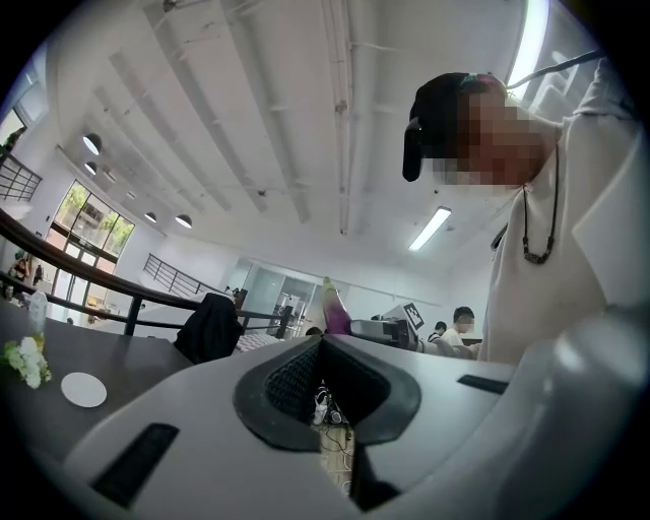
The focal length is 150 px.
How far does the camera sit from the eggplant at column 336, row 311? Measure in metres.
Somewhere near 0.236 metres.
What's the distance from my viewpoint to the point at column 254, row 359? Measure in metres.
Estimated at 0.073 metres.
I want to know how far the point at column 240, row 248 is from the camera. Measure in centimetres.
Approximately 435.3 centimetres.
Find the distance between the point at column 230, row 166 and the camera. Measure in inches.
111.0 inches from the camera.
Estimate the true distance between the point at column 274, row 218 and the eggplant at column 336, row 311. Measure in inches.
Around 189.9 inches.
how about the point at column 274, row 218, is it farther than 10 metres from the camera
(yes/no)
no
